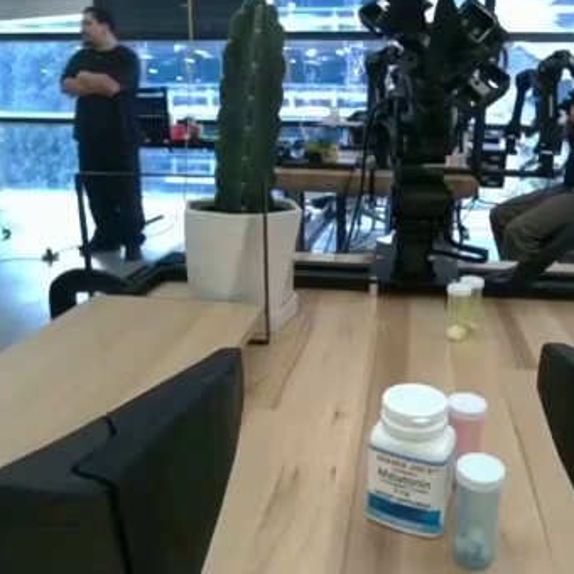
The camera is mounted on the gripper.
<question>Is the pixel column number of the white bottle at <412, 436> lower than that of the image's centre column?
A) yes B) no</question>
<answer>B)</answer>
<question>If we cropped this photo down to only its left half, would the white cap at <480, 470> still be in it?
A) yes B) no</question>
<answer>B)</answer>
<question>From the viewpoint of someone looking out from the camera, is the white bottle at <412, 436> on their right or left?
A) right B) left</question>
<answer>A)</answer>
